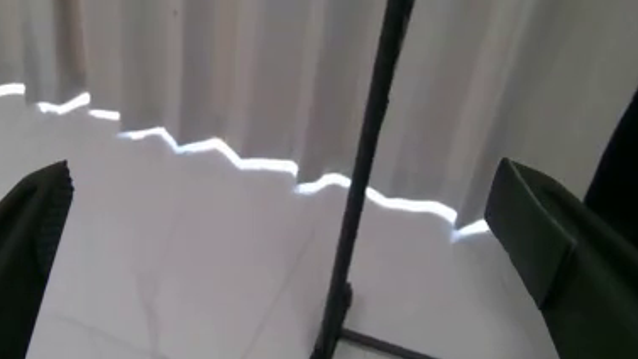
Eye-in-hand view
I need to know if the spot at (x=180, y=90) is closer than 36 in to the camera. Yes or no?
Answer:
no
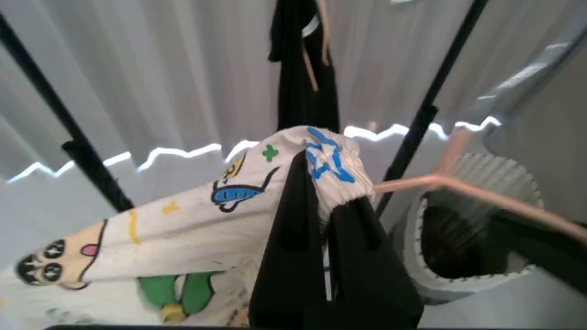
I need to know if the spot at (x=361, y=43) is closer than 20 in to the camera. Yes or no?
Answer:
no
